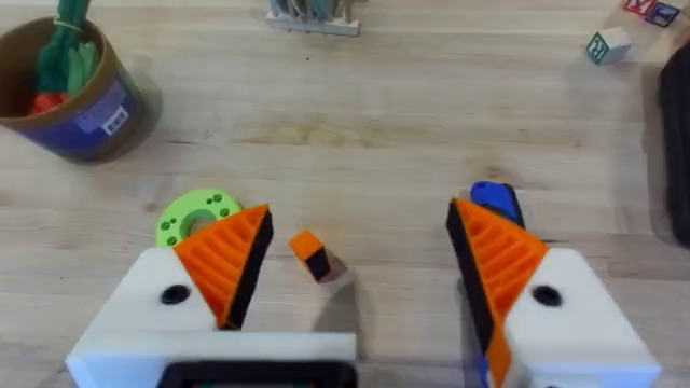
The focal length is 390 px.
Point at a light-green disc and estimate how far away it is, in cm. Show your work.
Position in the image: (198, 216)
Endpoints: (156, 231), (228, 194)
Span in pixels = sqrt((228 - 156)^2 + (231 - 194)^2) = 81 px
Physical span ≈ 8.0 cm
Depth = focal length * physical span / span in pixels = 390 * 8.0 / 81 = 38.5 cm
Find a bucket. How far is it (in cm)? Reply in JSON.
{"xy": [80, 108], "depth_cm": 38.7}
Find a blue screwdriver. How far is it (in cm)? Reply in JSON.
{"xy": [495, 198], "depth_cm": 38.4}
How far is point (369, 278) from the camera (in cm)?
39.0
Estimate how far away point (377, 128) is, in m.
0.47
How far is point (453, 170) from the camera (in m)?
0.44
